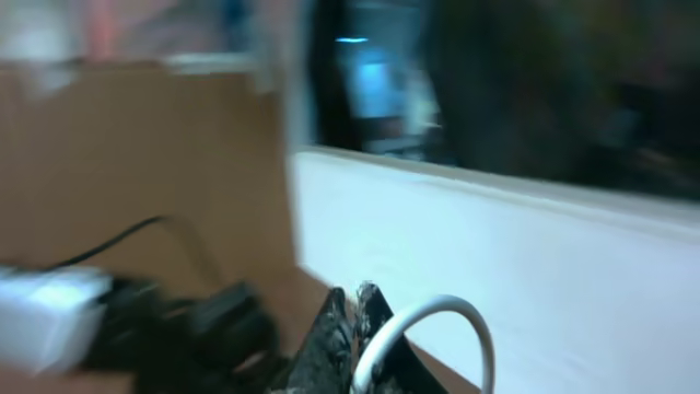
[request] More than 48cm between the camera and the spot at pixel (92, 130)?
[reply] yep
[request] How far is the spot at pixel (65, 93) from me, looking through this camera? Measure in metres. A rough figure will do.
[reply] 0.68
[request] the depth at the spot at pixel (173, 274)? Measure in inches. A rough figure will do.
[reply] 35
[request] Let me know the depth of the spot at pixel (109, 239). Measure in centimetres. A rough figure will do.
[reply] 78
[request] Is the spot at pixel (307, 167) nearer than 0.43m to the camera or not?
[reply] nope
